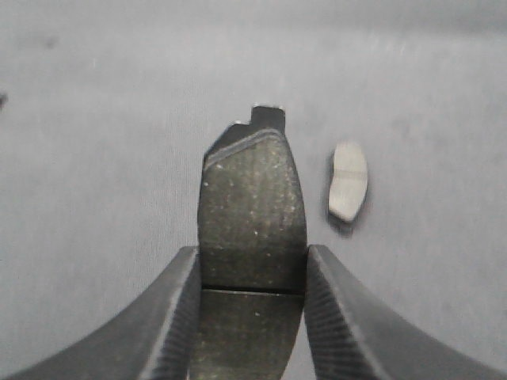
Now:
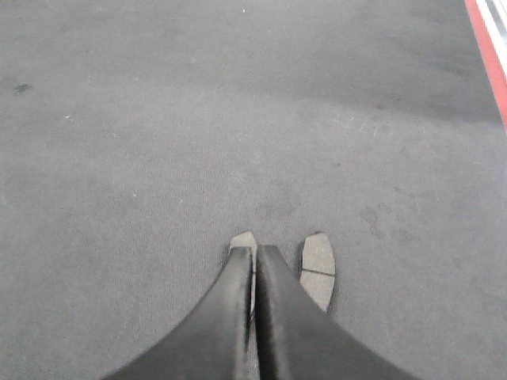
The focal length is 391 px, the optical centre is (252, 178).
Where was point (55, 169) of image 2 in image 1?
[87, 107]
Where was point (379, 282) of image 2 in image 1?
[414, 181]
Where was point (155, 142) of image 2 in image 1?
[179, 78]
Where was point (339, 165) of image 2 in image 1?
[366, 82]
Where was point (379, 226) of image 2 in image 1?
[411, 133]
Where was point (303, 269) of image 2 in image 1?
[334, 174]
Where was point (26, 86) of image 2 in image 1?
[52, 39]
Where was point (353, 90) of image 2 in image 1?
[376, 15]
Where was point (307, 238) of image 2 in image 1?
[338, 146]
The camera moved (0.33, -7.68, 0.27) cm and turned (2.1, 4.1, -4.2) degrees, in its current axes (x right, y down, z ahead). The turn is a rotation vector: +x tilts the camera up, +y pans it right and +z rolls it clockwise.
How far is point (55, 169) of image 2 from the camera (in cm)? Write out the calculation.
Same point in image 1: (87, 107)
Lens distortion: small
With the camera's turn undone = (87, 107) rotated by (-2.1, -4.1, 4.2) degrees = (60, 106)
Parallax in y = 106 - 169 = -63 px
Pixels from centre = 106 - 178 = -72 px
Depth = (focal length × move down - pixels from centre × move ahead) / parallax = (391 × (-7.68) - (-72) × 0.27) / (-63) = (-3002.88 - (-19.44)) / (-63) = -2983.44 / (-63) = 47.4 cm
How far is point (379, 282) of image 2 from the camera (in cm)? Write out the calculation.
Same point in image 1: (414, 181)
Lens distortion: small
With the camera's turn undone = (414, 181) rotated by (-2.1, -4.1, 4.2) degrees = (381, 206)
Parallax in y = 206 - 282 = -76 px
Pixels from centre = 206 - 178 = 28 px
Depth = (focal length × move down - pixels from centre × move ahead) / parallax = (391 × (-7.68) - 28 × 0.27) / (-76) = (-3002.88 - 7.56) / (-76) = -3010.44 / (-76) = 39.6 cm
